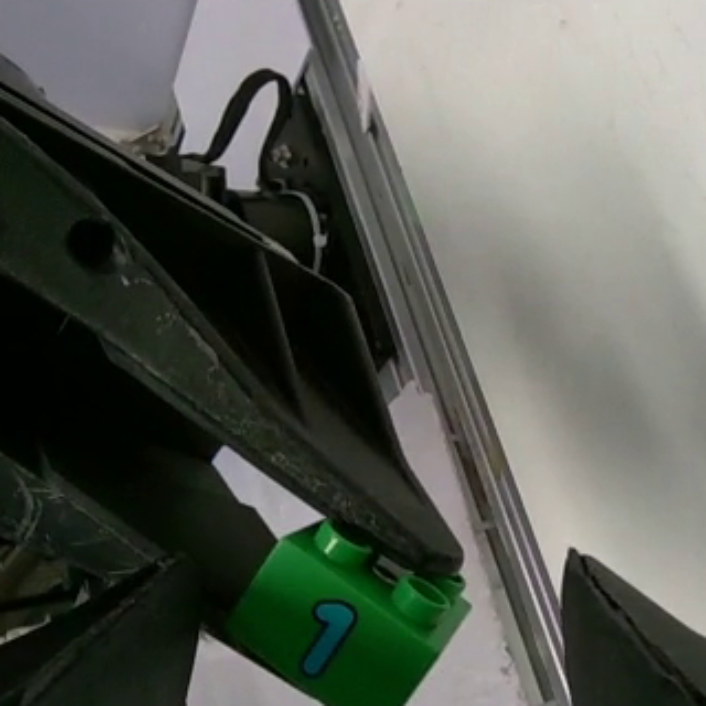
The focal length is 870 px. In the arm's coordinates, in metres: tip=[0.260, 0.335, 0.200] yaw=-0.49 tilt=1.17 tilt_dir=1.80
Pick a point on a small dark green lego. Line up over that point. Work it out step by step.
Small dark green lego: pixel (351, 636)
Going straight down, the gripper lands at: (381, 570)
Offset right in the picture: about 0.008 m (measured parallel to the ground, though from here the point appears left of the landing spot)
Offset up in the picture: about -0.008 m
Picture right, in the arm's axes = (cos(yaw), sin(yaw)) = (cos(-0.49), sin(-0.49)) = (0.882, -0.471)
Picture up, in the arm's axes = (-sin(yaw), cos(yaw)) = (0.471, 0.882)
Move = offset right * picture right + offset up * picture up = 0.008 * (0.882, -0.471) + (-0.008) * (0.471, 0.882) = (0.003, -0.011) m
New position = tip + move = (0.260, 0.335) + (0.003, -0.011) = (0.263, 0.324) m
Length of the move = sqrt(0.003^2 + (-0.011)^2) = 0.011 m
Lined up to begin with (within 0.02 m)? 0.011 < 0.02, so yes
